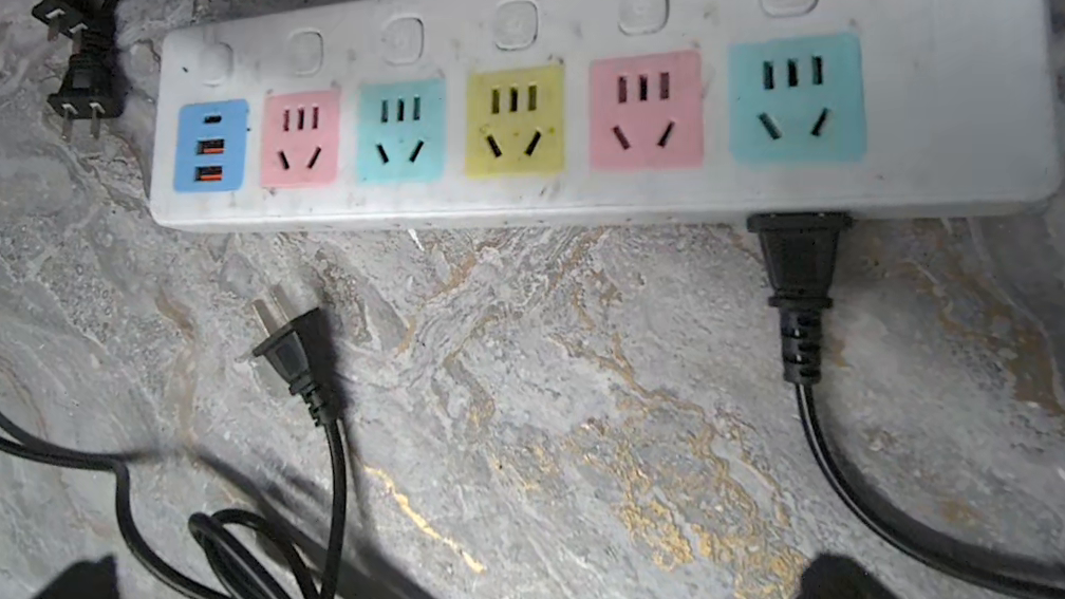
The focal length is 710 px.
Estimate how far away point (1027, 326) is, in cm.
19.9
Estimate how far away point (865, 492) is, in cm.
20.8
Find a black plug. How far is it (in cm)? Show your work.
Pixel: (798, 236)
Edges: (799, 212), (799, 385)
Apparent size = 385 - 212 = 173 px
Actual size: about 4.7 cm
Depth = focal length * actual size / apparent size = 710 * 4.7 / 173 = 19.3 cm
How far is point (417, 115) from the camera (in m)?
0.246
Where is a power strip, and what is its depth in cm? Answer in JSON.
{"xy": [811, 64], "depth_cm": 20.2}
